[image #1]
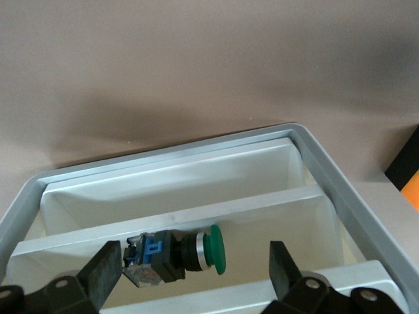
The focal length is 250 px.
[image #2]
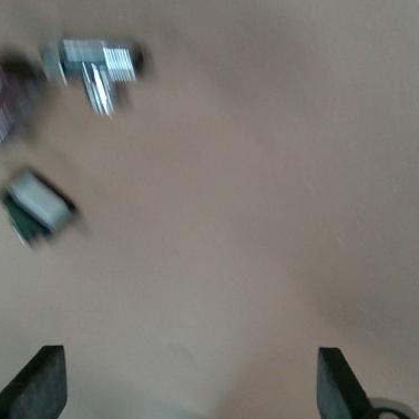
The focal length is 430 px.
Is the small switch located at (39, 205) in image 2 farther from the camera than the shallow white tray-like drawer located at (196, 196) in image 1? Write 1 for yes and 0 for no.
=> 1
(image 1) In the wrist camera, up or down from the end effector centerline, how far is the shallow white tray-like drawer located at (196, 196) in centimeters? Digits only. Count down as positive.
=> -1.2
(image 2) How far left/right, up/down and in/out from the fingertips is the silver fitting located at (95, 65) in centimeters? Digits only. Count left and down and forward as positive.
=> [5.9, -13.6, 8.9]
